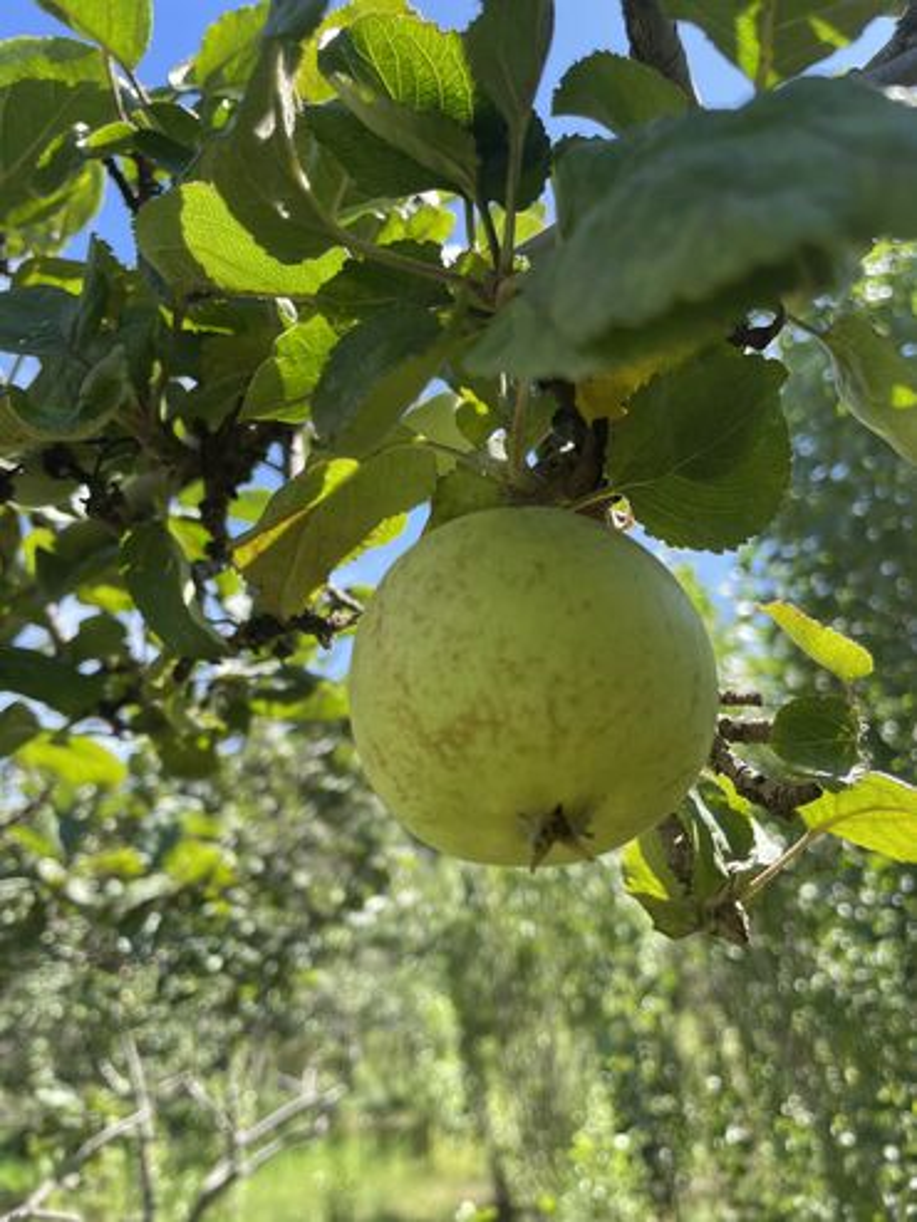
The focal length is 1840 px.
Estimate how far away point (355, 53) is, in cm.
36.7
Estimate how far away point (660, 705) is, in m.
0.352
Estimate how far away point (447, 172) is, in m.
0.381
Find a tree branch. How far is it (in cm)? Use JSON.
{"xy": [762, 784], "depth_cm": 46.1}
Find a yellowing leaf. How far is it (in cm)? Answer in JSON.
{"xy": [821, 643], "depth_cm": 43.8}
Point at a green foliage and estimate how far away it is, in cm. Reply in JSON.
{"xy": [705, 452], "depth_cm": 39.3}
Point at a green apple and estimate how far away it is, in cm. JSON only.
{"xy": [531, 687], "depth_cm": 34.5}
